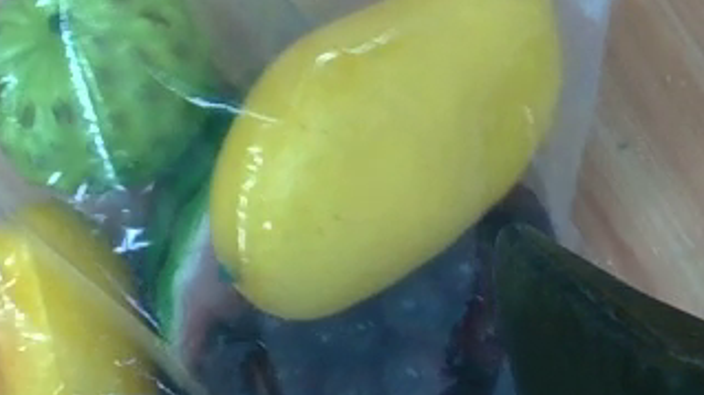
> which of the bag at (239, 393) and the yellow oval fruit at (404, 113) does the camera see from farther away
The bag
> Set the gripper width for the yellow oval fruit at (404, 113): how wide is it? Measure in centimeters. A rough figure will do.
Around 6 centimeters
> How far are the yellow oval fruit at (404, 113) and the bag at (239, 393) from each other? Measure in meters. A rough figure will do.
Around 0.10 meters
